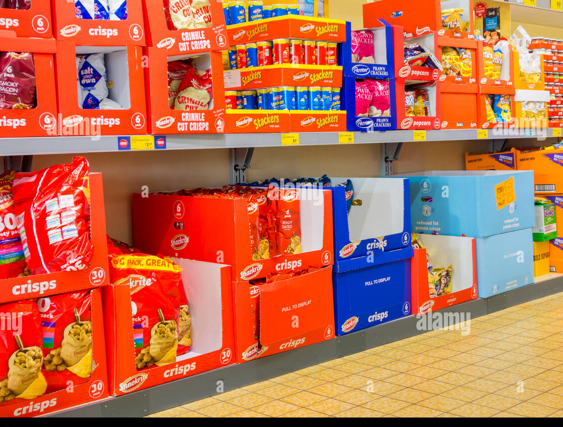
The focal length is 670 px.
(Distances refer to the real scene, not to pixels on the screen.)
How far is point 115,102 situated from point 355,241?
4.56 feet

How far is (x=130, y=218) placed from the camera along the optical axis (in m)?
3.11

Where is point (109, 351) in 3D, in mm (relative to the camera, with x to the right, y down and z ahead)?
(-594, 479, 2348)

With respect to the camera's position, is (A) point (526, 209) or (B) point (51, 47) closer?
(B) point (51, 47)

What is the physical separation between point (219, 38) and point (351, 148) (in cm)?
169

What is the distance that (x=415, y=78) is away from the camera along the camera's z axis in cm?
367

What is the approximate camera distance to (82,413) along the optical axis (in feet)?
7.29

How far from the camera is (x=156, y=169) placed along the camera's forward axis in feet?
10.4

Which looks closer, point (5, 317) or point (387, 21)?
point (5, 317)

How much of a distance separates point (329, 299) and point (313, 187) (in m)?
0.55

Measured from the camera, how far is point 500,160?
4.74m

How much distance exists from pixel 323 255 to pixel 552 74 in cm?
277

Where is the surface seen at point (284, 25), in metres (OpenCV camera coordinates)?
(0.01, -0.81, 2.93)

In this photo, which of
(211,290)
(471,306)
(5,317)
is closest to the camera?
(5,317)

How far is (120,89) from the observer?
246cm

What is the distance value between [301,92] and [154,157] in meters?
0.75

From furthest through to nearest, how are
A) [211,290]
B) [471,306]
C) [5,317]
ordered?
1. [471,306]
2. [211,290]
3. [5,317]

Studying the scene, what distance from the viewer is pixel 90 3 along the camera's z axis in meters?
2.31

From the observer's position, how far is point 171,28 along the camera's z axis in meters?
2.55

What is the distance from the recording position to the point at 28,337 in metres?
2.09

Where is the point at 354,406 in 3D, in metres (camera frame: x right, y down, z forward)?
(0.27, 0.72, 2.49)

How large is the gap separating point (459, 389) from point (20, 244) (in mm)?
1714
